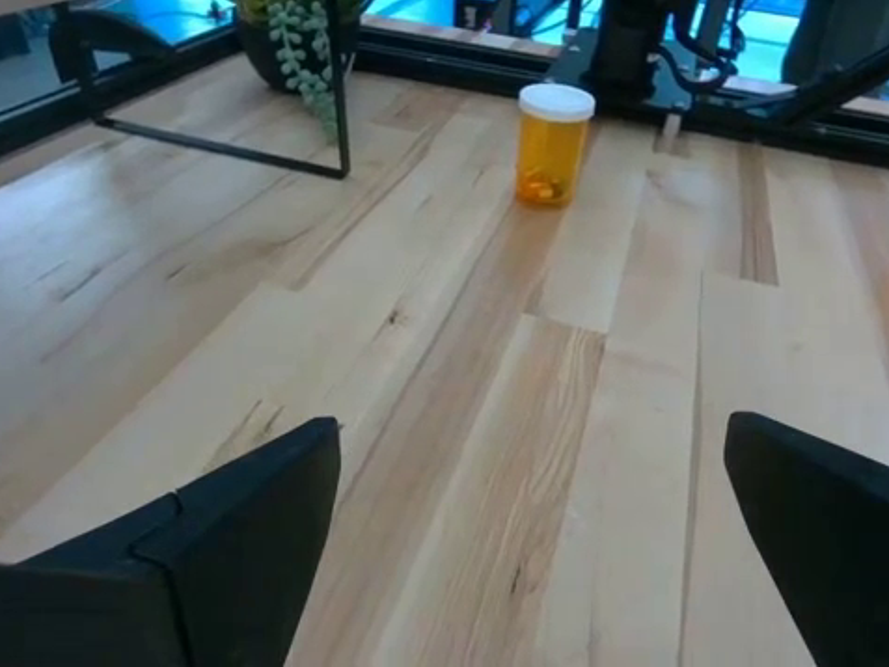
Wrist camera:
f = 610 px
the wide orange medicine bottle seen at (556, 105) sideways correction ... right: 3.5 centimeters
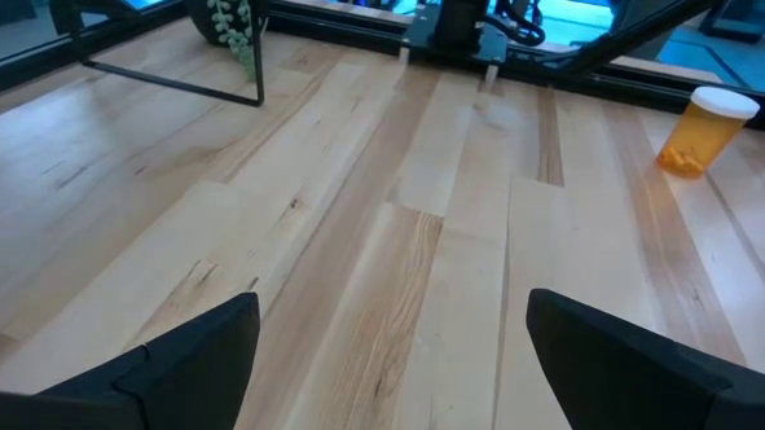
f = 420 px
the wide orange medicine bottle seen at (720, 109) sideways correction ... right: 28.4 centimeters
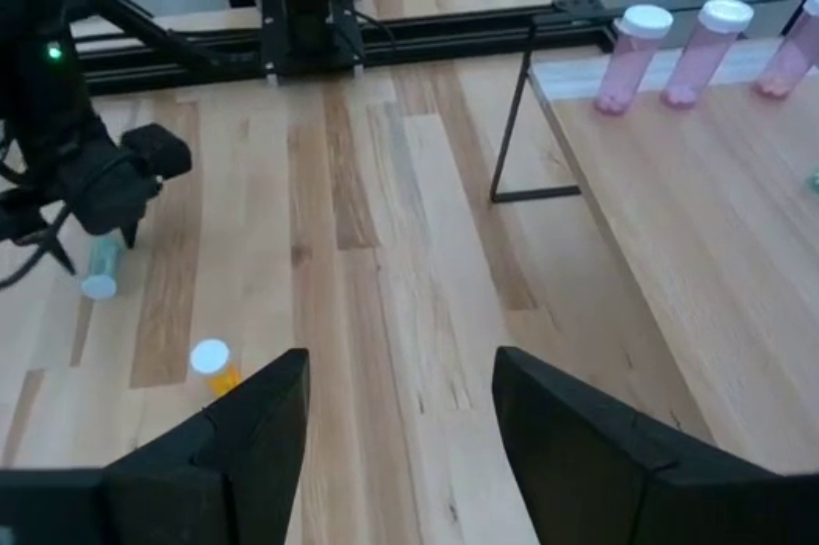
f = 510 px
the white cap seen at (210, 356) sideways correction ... left: 11.1 centimeters
